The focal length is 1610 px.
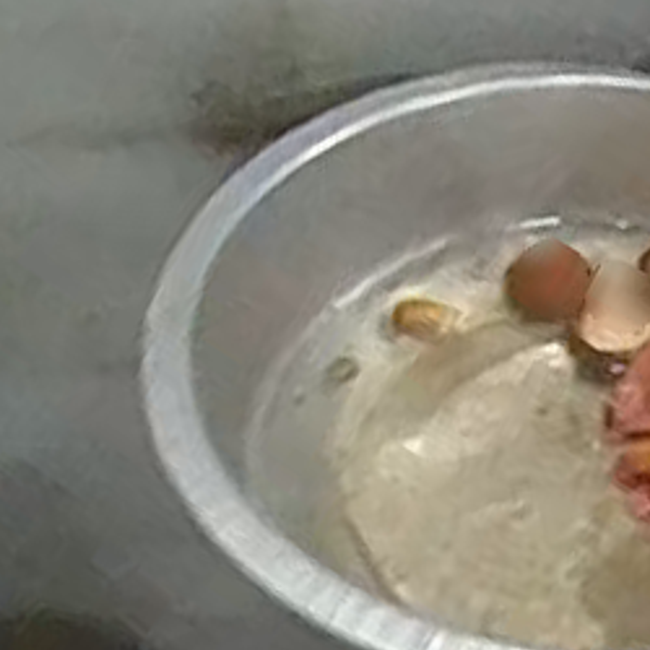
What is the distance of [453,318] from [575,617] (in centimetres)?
19.3

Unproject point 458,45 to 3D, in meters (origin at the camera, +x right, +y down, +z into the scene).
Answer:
(0.075, -0.156, 0.912)

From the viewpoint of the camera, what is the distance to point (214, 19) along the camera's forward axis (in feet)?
2.955

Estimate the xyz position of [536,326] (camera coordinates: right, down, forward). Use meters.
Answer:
(0.109, 0.001, 0.827)

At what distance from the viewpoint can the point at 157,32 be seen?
0.903 m

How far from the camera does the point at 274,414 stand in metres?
0.797

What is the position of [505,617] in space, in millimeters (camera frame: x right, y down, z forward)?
(81, 131, 712)

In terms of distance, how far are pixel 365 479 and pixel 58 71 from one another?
30.6cm

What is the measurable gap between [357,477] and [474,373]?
3.57 inches

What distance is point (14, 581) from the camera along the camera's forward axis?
127.4 centimetres

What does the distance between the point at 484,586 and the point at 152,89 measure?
1.189ft

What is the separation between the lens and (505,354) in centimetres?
82.4

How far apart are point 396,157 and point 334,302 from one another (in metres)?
0.085

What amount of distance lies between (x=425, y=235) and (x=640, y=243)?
11.7 centimetres

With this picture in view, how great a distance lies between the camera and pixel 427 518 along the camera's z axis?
2.477ft

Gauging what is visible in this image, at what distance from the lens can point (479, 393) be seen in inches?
32.00

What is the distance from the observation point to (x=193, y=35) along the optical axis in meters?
0.905

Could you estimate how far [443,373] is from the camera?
82.1 centimetres
